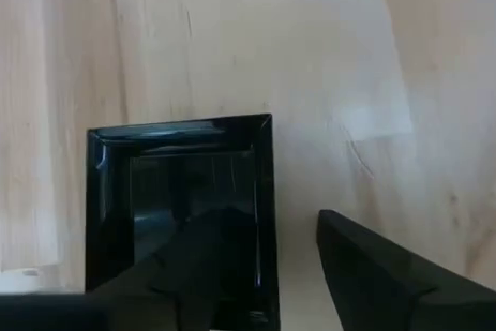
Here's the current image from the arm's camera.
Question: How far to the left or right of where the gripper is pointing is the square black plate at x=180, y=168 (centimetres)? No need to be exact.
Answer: 3 to the left

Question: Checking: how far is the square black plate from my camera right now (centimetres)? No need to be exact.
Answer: 11

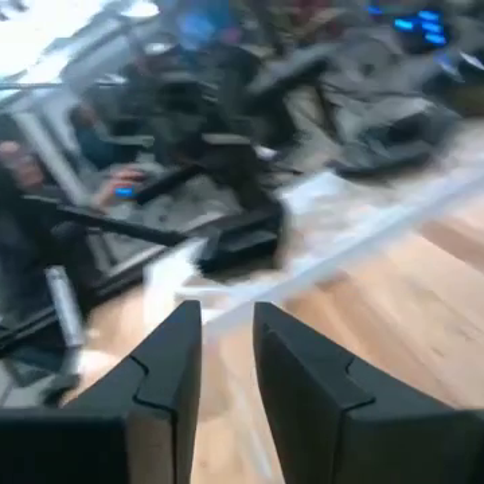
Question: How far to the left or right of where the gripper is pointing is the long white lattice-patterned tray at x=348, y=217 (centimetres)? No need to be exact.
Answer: 9 to the right

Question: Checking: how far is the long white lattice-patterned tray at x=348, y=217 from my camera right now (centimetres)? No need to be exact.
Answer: 28

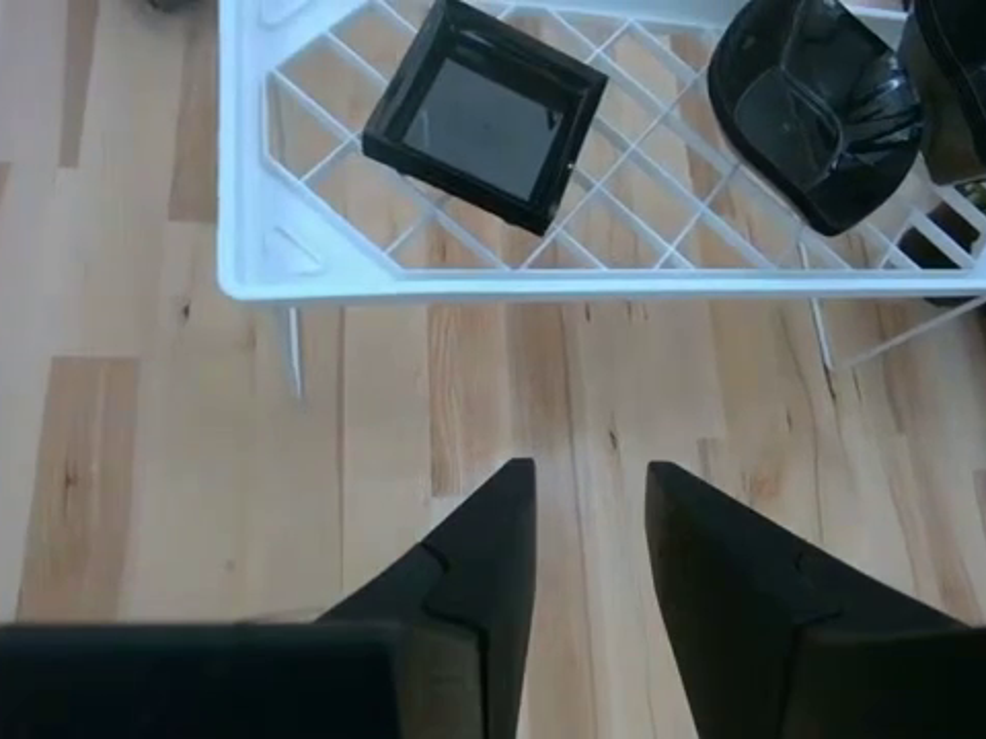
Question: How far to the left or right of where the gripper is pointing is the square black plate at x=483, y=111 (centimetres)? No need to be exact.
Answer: 3 to the left

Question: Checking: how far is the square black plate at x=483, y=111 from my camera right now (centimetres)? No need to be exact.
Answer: 22

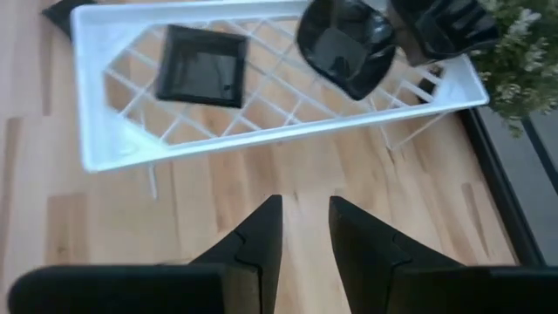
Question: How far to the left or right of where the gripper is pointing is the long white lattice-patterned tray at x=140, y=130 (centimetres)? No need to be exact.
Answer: 11 to the left

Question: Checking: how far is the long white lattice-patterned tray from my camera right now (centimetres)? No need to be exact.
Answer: 20

